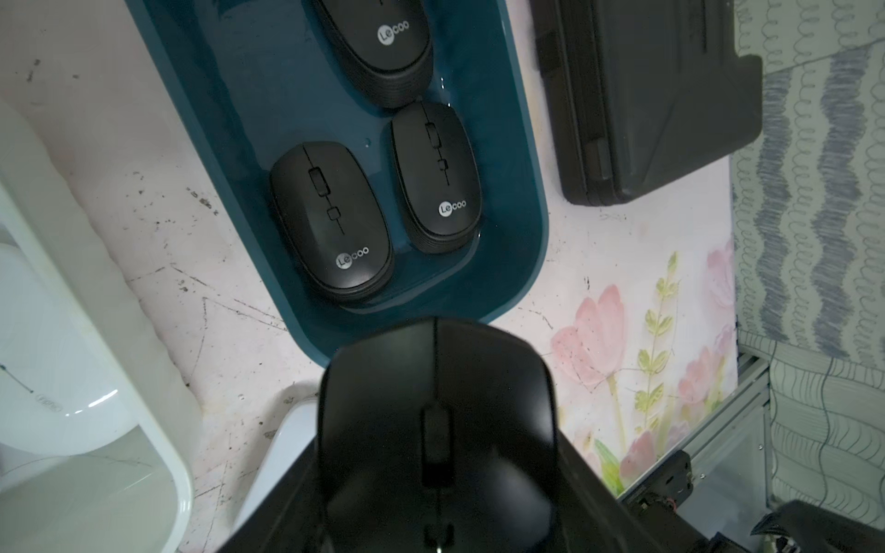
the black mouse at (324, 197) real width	5.5 cm
